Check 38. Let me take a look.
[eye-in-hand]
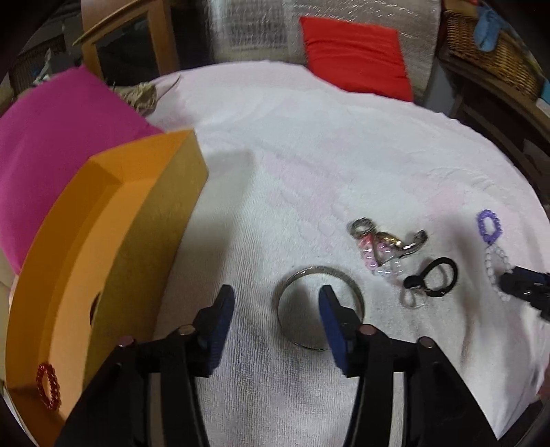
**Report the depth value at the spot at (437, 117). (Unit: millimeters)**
Roughly 392mm from the viewpoint.

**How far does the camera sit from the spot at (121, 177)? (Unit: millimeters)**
Somewhere near 240mm.

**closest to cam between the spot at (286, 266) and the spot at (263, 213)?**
Closer: the spot at (286, 266)

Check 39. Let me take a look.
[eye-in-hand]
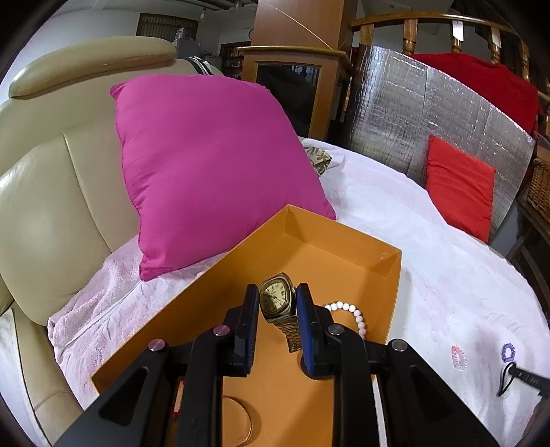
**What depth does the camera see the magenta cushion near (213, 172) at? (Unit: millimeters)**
Somewhere near 263mm.

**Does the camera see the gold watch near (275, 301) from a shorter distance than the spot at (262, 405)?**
yes

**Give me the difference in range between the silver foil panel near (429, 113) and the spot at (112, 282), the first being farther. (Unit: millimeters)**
Roughly 395mm farther from the camera.

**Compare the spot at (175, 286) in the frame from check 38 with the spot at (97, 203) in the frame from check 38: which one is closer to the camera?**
The spot at (175, 286) in the frame from check 38 is closer to the camera.

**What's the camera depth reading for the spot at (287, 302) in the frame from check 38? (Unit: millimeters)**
144mm, roughly.

